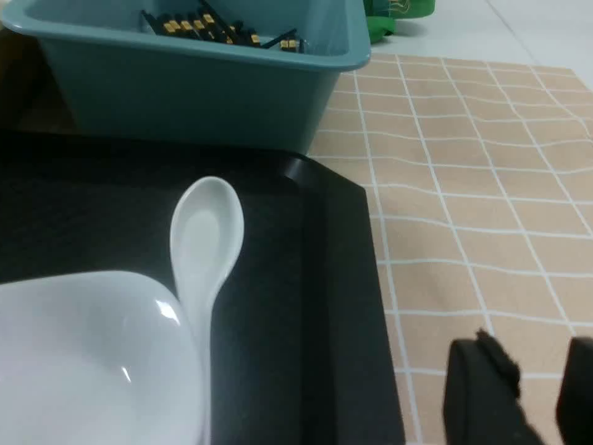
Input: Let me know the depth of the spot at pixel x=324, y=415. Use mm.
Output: Approximately 251 mm.
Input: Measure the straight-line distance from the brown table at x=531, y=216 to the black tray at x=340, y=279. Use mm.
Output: Approximately 183 mm.
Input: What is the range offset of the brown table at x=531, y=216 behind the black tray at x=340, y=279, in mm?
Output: Approximately 100 mm.
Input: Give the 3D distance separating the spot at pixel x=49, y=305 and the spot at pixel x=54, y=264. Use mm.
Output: Approximately 71 mm.
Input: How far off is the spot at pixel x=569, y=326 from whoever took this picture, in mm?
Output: Approximately 322 mm.
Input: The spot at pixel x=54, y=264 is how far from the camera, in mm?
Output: Approximately 333 mm.
